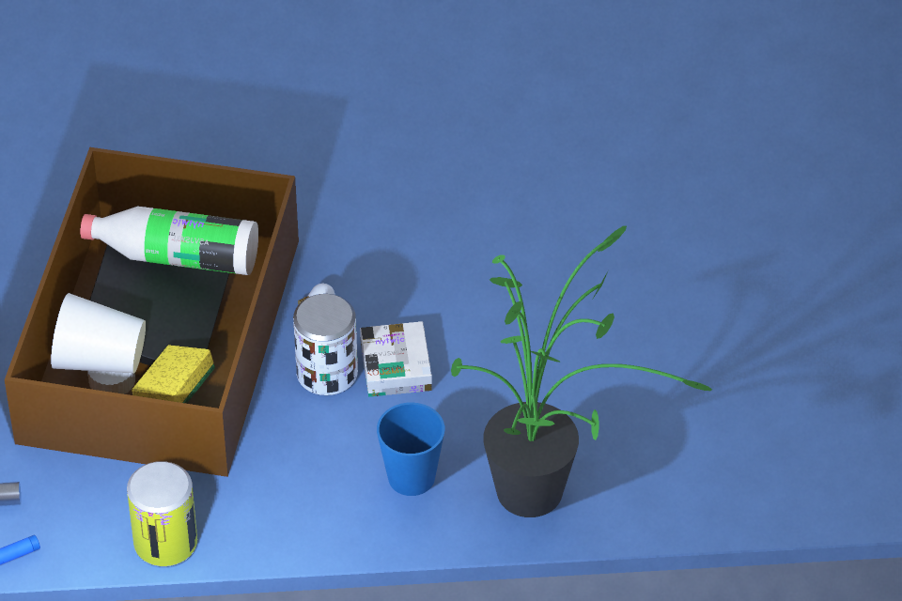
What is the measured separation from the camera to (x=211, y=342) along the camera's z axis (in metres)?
3.999

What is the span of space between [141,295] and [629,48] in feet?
2.571

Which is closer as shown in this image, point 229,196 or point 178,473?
point 178,473

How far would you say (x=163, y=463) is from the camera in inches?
147.25

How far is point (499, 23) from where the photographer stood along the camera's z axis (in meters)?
4.365

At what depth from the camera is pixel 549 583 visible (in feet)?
15.481

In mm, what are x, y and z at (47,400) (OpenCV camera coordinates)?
(-470, 117, 3822)

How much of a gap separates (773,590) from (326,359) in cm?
107.9

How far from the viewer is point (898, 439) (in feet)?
12.802

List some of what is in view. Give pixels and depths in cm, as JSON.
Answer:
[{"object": "cup", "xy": [96, 338], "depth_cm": 384.0}, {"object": "can", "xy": [325, 344], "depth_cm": 387.0}]

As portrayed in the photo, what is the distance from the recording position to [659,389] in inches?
155.63

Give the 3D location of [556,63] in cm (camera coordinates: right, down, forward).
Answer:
(13.9, -31.2, 431.6)

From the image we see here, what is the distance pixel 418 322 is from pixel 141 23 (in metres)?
0.666

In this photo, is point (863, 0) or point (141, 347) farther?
point (863, 0)

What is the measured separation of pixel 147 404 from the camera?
3.791 metres

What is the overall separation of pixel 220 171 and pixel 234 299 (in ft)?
0.519

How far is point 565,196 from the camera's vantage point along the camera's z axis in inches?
163.78

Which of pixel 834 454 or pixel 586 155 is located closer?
pixel 834 454
